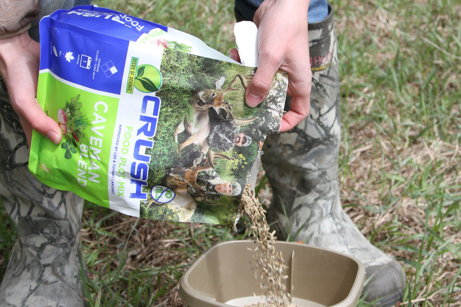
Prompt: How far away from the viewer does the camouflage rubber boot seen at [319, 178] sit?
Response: 128 centimetres

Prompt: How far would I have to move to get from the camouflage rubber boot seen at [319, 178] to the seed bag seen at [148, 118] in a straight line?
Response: 39 centimetres

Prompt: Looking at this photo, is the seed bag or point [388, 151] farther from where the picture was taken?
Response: Point [388, 151]

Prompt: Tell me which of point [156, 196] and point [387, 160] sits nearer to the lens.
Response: Point [156, 196]

